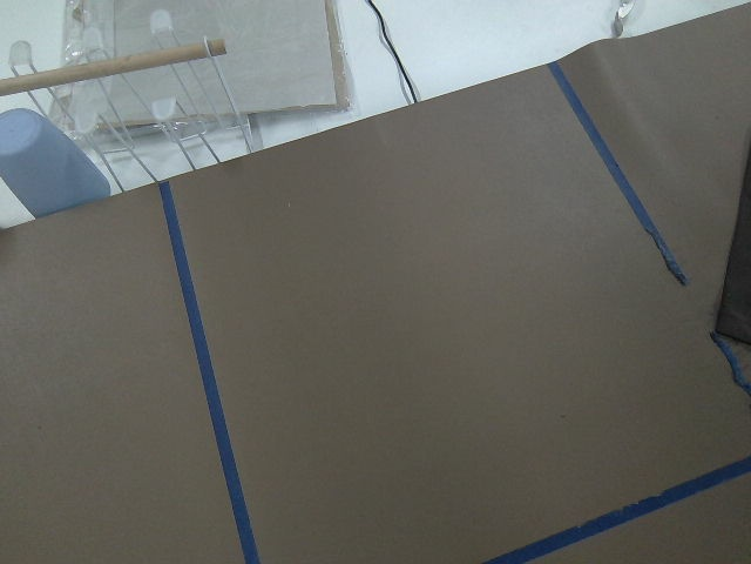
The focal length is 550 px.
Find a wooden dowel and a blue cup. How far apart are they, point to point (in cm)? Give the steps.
Wooden dowel: at (105, 67), depth ~ 47.6 cm
Blue cup: at (46, 163), depth ~ 48.5 cm
Difference across the image ~ 10.0 cm
Depth difference = 48.5 - 47.6 = 0.9 cm
Straight-line distance = sqrt(difference across the image**2 + depth difference**2) = sqrt(10.0**2 + 0.9**2) = 10.0 cm
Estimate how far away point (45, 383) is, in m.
0.450
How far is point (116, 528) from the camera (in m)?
0.410
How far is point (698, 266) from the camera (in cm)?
47.3
